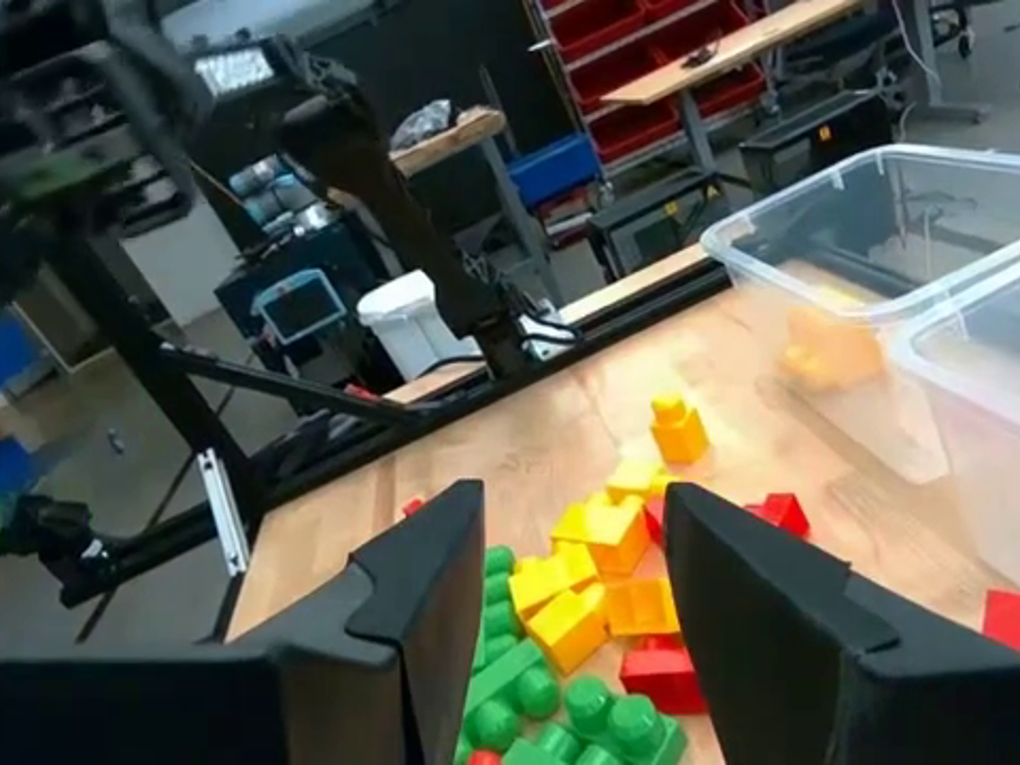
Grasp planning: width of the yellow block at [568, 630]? 45 mm
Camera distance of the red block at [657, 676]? 391 mm
